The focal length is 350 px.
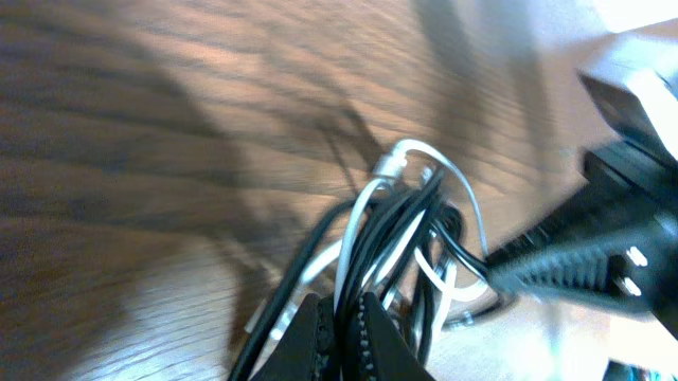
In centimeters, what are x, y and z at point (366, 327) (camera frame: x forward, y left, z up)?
(7.4, -0.5, -2.9)

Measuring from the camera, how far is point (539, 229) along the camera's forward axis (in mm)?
176

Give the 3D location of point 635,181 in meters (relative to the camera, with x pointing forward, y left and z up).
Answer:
(0.160, -0.138, 0.004)

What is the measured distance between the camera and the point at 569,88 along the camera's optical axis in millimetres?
525

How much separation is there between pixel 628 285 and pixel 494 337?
0.17 meters

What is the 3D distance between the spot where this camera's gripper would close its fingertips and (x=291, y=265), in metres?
0.05

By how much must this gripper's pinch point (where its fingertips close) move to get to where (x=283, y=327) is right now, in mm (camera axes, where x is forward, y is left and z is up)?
(44, 23, -22)

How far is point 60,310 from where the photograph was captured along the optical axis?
8.9cm

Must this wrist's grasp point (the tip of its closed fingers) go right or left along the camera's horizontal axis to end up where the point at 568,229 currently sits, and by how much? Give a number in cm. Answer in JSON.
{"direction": "right", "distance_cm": 11.1}

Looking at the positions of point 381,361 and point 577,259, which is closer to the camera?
point 381,361

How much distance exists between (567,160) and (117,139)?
1.911 feet

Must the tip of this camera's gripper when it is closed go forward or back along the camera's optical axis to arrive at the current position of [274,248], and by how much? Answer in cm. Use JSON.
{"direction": "forward", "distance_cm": 4.2}

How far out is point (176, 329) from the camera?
0.361ft

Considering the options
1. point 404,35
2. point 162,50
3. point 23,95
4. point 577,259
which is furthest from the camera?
point 404,35

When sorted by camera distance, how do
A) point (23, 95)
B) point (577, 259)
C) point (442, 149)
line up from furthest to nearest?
point (442, 149) → point (577, 259) → point (23, 95)

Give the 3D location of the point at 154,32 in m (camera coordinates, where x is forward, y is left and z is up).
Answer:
(0.105, 0.058, 0.049)

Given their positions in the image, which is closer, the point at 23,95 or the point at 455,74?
the point at 23,95

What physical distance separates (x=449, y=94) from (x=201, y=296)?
8.09 inches

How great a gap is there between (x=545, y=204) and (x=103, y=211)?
463 mm

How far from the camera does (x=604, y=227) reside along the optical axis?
156 mm

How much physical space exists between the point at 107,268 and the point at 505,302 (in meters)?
0.33

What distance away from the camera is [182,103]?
11.1 centimetres

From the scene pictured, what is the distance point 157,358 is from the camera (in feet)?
0.35

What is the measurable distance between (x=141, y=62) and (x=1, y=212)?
0.05 m

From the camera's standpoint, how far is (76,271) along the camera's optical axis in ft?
0.30

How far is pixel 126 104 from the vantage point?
0.10 meters

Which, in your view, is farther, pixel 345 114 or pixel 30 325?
pixel 345 114
